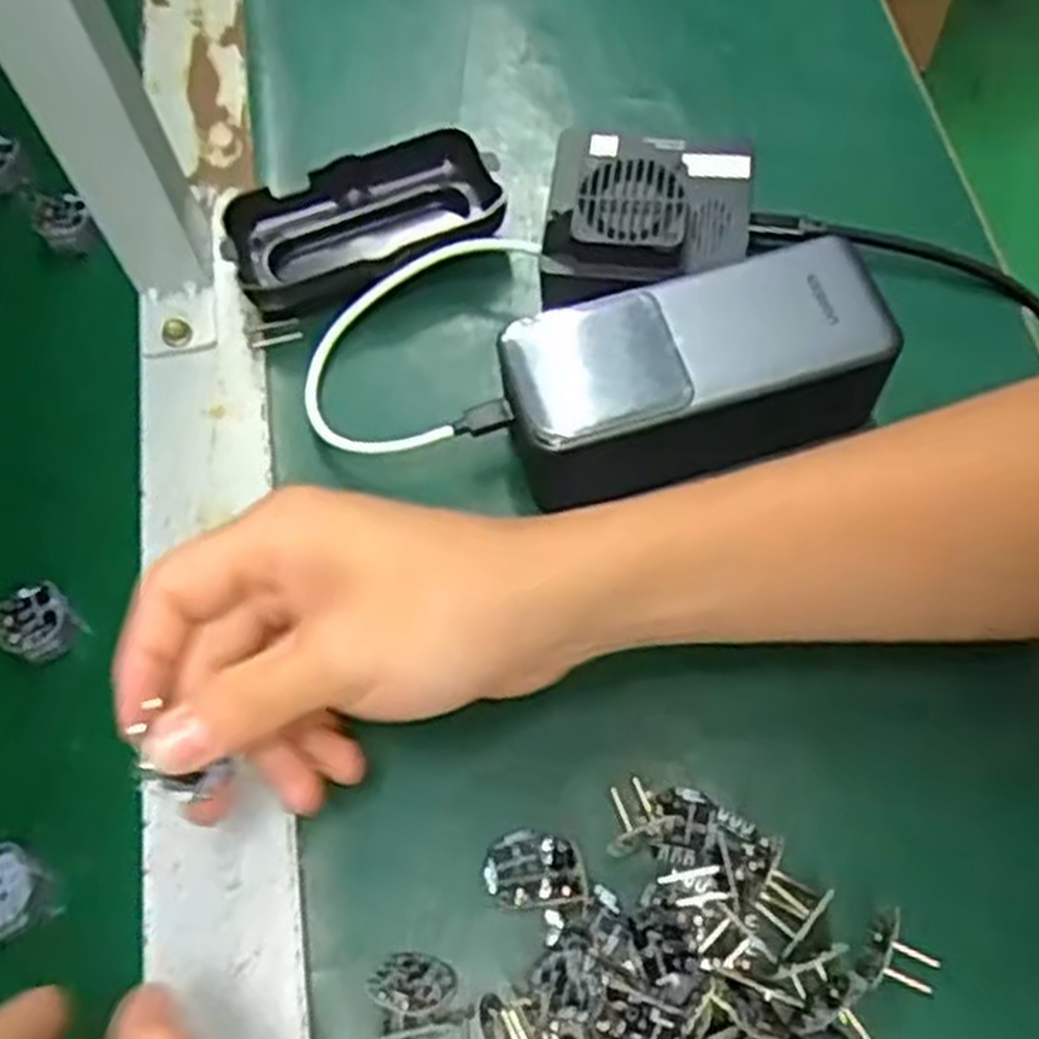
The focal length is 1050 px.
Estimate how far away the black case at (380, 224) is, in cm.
42.5
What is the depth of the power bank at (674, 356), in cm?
37.0
